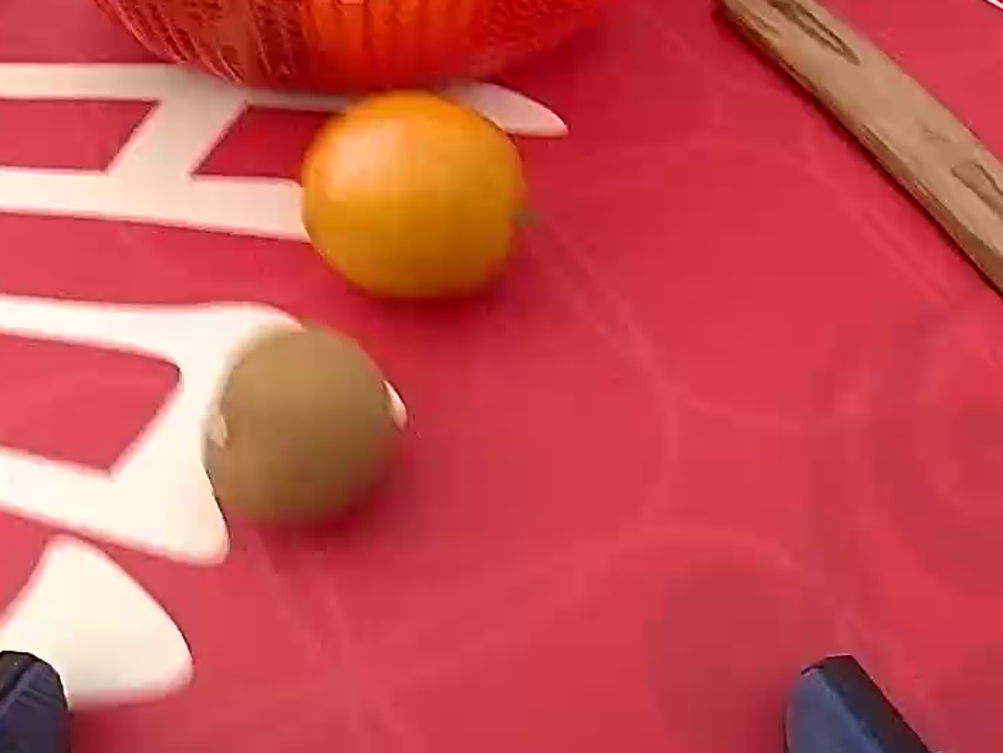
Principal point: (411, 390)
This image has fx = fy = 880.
Operator: position of the yellow-orange citrus wrt camera, x right, y down, z forward, units meters?
Robot: (-0.001, -0.032, 0.127)
